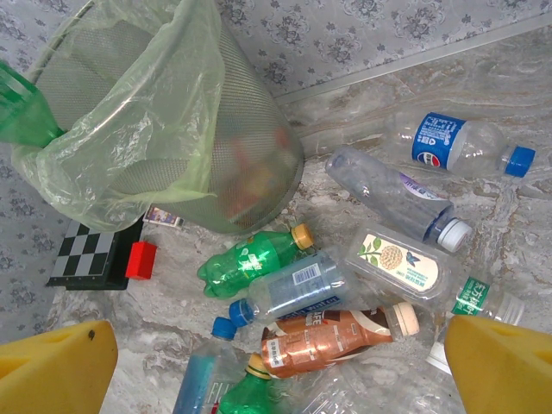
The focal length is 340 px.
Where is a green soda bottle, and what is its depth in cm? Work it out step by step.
Pixel: (228, 272)
Endpoints: (205, 286), (307, 227)
Size in pixels = √((307 - 205)² + (286 - 227)²) = 118 px
True size ≈ 15.5 cm
Distance from the camera = focal length × true size / size in pixels = 340 × 15.5 / 118 = 44.7 cm
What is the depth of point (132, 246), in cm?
58.1
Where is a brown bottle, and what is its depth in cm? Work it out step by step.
Pixel: (315, 341)
Endpoints: (262, 354), (414, 316)
Size in pixels = √((414 - 262)² + (354 - 316)²) = 157 px
True size ≈ 16.1 cm
Distance from the camera = focal length × true size / size in pixels = 340 × 16.1 / 157 = 34.9 cm
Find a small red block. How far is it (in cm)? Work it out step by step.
Pixel: (142, 254)
Endpoints: (137, 279), (145, 241)
Size in pixels = √((145 - 137)² + (279 - 241)²) = 39 px
True size ≈ 6.3 cm
Distance from the camera = focal length × true size / size in pixels = 340 × 6.3 / 39 = 54.9 cm
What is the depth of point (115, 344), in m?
0.097
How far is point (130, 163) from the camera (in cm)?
28.1
